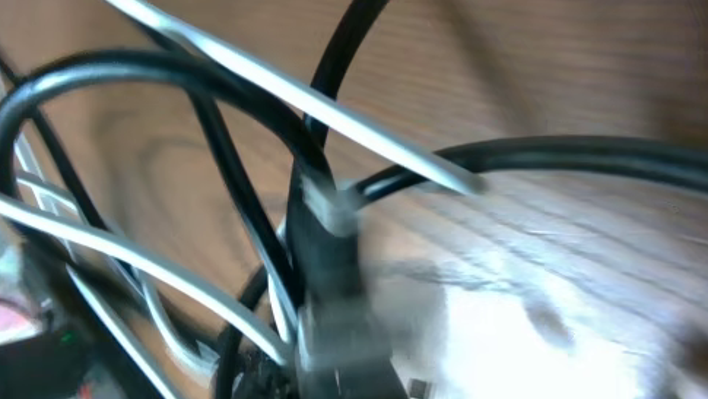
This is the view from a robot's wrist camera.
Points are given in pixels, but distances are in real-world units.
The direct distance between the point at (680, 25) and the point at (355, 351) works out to 0.14 metres.
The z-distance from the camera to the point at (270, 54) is 0.25 metres.
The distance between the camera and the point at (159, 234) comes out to 0.34 metres.
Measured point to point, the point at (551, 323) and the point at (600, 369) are 0.02 metres apart.
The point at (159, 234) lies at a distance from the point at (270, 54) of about 0.17 metres.
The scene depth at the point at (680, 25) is 0.15 metres.
